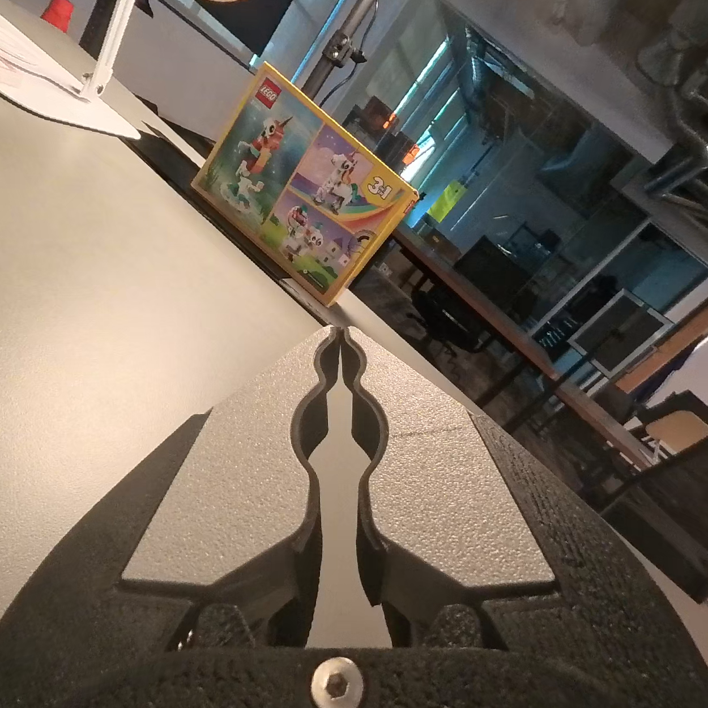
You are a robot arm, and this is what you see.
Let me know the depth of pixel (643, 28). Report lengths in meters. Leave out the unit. 3.925
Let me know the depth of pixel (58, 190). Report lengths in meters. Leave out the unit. 0.297
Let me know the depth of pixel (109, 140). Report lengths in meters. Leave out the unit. 0.429
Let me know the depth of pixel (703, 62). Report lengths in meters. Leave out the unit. 3.386
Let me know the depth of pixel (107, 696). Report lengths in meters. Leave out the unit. 0.047
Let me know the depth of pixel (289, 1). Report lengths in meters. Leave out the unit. 1.957
